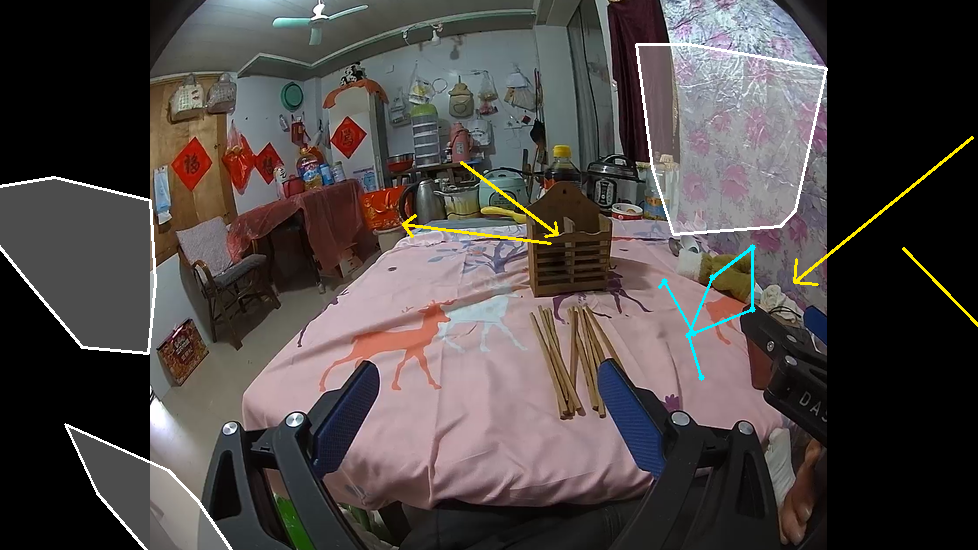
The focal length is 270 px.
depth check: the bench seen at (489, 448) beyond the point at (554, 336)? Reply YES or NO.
NO
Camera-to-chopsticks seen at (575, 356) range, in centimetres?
It's roughly 33.0 cm from the lens.
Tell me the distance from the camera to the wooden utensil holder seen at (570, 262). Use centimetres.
Around 45.9 cm.
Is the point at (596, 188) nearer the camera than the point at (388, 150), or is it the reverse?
It looks like the point at (596, 188) is nearer.
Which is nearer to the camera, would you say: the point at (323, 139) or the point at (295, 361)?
The point at (295, 361), it seems.
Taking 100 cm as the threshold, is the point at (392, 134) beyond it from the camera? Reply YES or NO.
YES
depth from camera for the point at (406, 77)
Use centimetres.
Estimated at 218.3 cm.
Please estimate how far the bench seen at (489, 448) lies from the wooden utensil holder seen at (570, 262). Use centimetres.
It's about 33.7 cm.
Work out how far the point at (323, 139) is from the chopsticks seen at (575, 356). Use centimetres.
Straight line: 333.6 cm.
